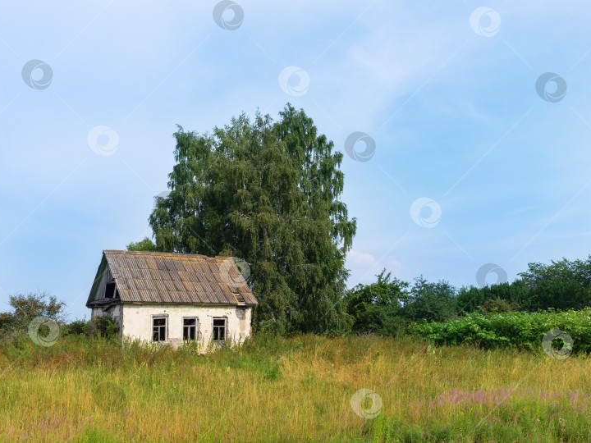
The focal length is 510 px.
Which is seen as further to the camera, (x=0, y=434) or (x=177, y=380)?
(x=177, y=380)

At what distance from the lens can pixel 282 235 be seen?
1164 inches

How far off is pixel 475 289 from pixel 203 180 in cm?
2346

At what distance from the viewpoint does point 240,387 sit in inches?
380

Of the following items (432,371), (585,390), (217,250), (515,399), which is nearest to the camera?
(515,399)

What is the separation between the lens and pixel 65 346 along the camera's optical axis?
15.3 meters

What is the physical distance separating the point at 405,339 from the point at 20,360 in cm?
1257

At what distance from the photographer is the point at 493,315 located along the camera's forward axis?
19.2 meters

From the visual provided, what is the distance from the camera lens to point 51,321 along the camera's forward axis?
1914 cm

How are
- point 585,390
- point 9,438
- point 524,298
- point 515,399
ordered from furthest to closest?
1. point 524,298
2. point 585,390
3. point 515,399
4. point 9,438

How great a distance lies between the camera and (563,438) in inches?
263

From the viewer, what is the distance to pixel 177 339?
21.8 meters

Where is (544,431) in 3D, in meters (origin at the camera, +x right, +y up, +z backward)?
(3.21, -2.72, -6.63)

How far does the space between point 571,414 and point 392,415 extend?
8.19ft

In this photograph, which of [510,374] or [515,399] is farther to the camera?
[510,374]

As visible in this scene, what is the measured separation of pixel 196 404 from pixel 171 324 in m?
14.3

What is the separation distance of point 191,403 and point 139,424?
1.51 m

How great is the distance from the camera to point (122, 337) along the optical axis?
20608 mm

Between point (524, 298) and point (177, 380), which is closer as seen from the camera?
point (177, 380)

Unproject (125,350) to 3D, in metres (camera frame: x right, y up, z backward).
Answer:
(-5.18, -3.95, -15.36)

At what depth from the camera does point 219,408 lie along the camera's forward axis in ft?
25.7

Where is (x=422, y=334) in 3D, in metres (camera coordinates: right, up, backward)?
(5.06, -4.51, -20.40)

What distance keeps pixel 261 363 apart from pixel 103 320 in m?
10.7
